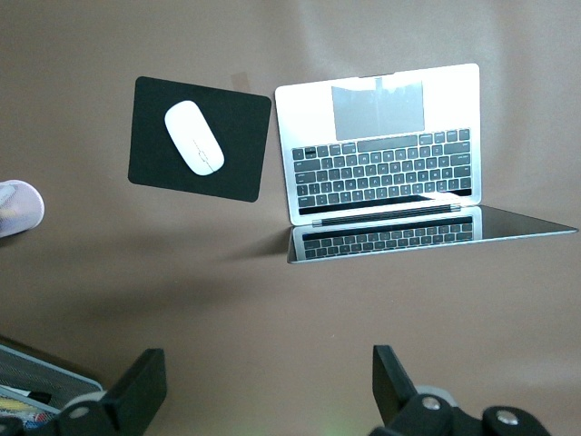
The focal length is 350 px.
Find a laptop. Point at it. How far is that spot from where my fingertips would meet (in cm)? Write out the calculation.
Where the fingertips would meet: pixel (271, 355), depth ~ 16.4 cm
Laptop: pixel (379, 147), depth ~ 53.5 cm
Forward = object depth - fingertip depth = 53.5 - 16.4 = 37.1 cm
Right of the fingertips ~ 14.2 cm
Down from the fingertips ~ -17.5 cm
Distance = sqrt(forward**2 + right**2 + down**2) = sqrt(37.1**2 + 14.2**2 + (-17.5)**2) = 43.4 cm
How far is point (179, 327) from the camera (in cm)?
60.0
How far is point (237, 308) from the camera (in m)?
0.593
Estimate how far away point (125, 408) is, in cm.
11.5
